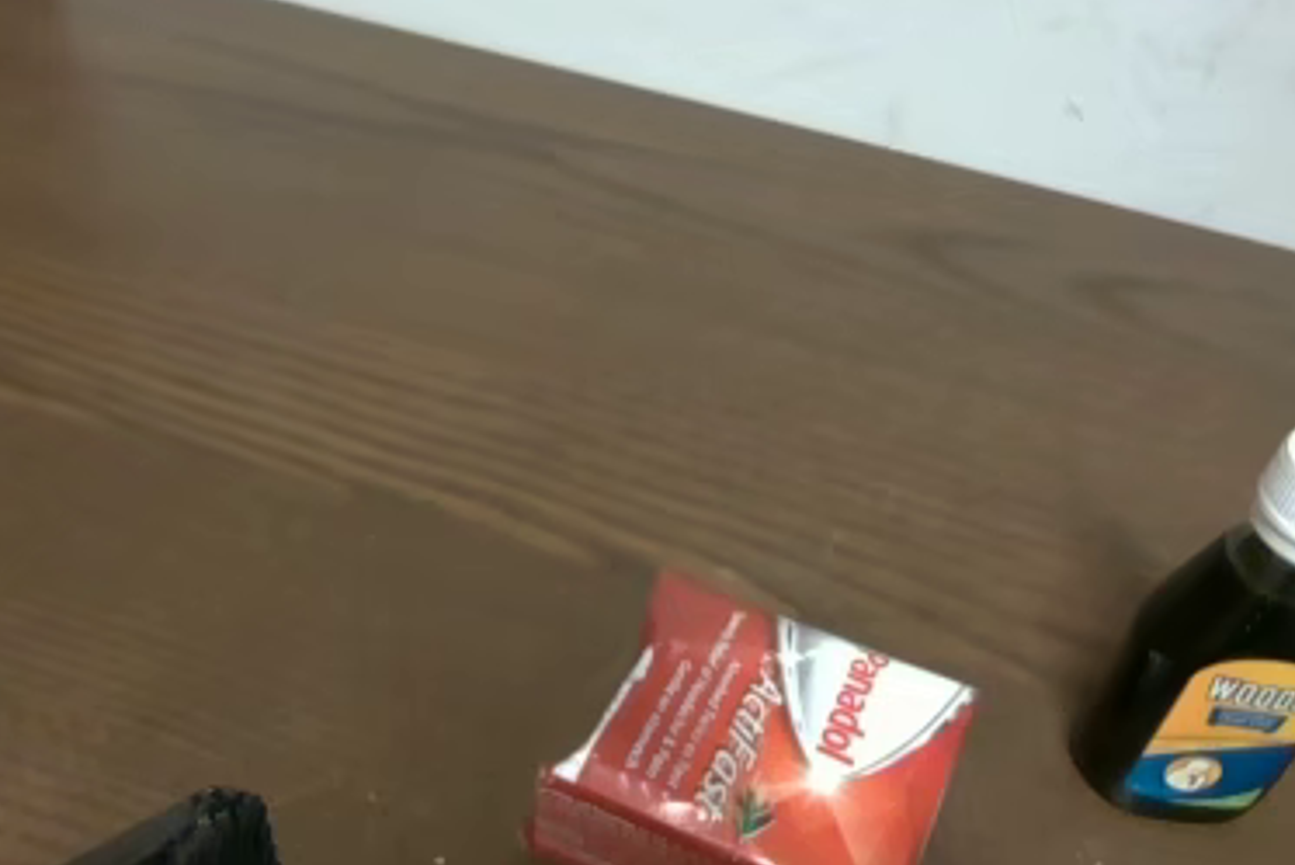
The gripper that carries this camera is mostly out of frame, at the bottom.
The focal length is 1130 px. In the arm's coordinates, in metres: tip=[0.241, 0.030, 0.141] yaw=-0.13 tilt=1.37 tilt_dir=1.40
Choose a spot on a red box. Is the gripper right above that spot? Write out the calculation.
Red box: pixel (751, 772)
Where the gripper would land: below the image
Error right in the image ≈ 0.016 m
Error up in the image ≈ 0.097 m
Image right, in the arm's axes = (cos(yaw), sin(yaw)) = (cos(-0.13), sin(-0.13)) = (0.992, -0.130)
Image up, in the arm's axes = (-sin(yaw), cos(yaw)) = (0.130, 0.992)
Move = error right · image right + error up · image up = 0.016 · (0.992, -0.130) + 0.097 · (0.130, 0.992) = (0.028, 0.094) m
Goal = tip + move = (0.241, 0.030) + (0.028, 0.094) = (0.269, 0.124) m
Distance to move = √(0.028² + 0.094²) = 0.098 m
Lined up (within 0.02 m)? 0.098 ≥ 0.02, so no
